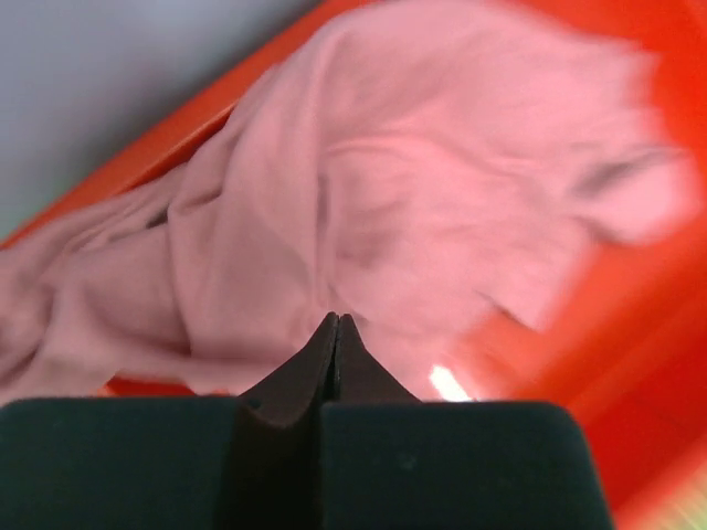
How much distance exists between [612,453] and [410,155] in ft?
0.675

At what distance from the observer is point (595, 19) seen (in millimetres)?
265

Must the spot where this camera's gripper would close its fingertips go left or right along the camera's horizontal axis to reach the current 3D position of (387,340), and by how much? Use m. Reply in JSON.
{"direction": "right", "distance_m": 0.023}

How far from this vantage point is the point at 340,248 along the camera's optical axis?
19.2cm

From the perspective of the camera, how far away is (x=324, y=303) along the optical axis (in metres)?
0.182

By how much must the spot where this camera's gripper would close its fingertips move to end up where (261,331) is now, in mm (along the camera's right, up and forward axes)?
(-30, -5, 18)

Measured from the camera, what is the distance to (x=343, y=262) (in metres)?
0.191

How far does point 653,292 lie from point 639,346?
1.45 inches

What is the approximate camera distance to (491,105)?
20.5 centimetres

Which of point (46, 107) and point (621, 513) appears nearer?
point (46, 107)

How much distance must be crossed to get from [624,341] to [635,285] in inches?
1.48

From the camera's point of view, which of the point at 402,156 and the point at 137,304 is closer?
the point at 137,304

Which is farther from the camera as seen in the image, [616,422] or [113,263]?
[616,422]

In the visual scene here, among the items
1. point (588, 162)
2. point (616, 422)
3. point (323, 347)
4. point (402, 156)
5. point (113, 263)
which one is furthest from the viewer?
point (616, 422)

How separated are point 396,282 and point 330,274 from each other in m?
0.032

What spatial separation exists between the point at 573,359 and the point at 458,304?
0.101 m

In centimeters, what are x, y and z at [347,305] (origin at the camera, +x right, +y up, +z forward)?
(-0.4, -1.5, 18.8)

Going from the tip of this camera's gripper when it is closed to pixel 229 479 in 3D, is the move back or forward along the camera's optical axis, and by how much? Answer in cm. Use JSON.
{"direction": "back", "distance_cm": 11.3}

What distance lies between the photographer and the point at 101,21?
162mm

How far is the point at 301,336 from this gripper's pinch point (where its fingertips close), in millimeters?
30

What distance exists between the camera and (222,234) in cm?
15.8

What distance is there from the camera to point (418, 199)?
0.205 metres

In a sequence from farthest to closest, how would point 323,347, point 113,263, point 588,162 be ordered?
point 588,162 → point 113,263 → point 323,347

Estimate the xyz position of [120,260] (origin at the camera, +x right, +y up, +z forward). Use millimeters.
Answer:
(-85, 4, 156)

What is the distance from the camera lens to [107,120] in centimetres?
18.5

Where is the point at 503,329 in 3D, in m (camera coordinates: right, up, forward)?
(0.093, -0.038, 0.273)
